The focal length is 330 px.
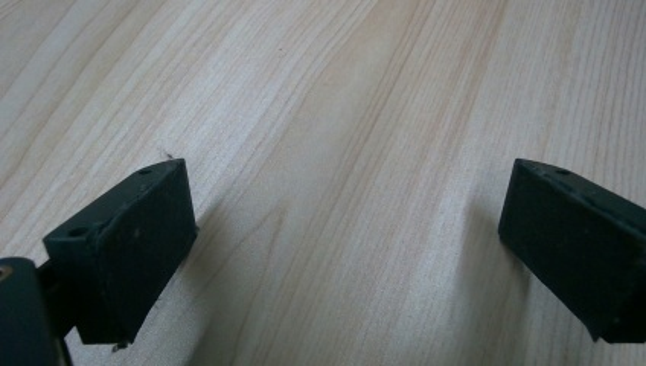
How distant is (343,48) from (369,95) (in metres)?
0.023

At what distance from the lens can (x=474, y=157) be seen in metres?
0.107

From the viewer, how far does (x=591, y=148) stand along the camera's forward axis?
10.8 centimetres

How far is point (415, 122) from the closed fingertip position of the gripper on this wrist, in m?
0.031

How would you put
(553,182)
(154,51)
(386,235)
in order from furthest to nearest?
(154,51), (386,235), (553,182)

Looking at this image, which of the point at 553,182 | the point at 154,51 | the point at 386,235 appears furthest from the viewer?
the point at 154,51

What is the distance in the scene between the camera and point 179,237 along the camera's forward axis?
0.263ft

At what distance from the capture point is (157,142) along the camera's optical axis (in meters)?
0.108

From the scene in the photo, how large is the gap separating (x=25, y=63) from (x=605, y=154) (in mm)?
204

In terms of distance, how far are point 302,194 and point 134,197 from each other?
4.8 centimetres

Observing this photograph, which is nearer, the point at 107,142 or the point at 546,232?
the point at 546,232

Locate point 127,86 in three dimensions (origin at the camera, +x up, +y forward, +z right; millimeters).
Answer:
(34, 116, -69)

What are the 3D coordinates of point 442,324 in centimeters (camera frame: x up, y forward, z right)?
(-3.8, 8.8, 3.2)

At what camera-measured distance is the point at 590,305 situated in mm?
62

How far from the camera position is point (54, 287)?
5.3 cm

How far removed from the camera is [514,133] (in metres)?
0.110

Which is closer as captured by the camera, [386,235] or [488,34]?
[386,235]

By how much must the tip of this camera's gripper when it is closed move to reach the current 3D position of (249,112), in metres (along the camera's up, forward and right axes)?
(0.026, 0.001, -0.035)

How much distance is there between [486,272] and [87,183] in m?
0.122

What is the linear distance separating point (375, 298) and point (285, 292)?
2.5cm

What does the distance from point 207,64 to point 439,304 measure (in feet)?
0.361

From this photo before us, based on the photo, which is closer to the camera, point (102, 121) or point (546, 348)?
point (546, 348)

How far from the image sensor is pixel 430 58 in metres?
0.122

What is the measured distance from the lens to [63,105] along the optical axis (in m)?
0.113

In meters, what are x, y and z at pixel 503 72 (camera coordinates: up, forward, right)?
(0.041, 0.120, 0.066)

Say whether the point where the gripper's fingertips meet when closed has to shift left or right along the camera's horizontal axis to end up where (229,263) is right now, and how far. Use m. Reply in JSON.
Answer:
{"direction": "left", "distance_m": 0.036}

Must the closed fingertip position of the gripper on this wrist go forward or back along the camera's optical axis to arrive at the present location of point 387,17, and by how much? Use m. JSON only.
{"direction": "forward", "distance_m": 0.018}
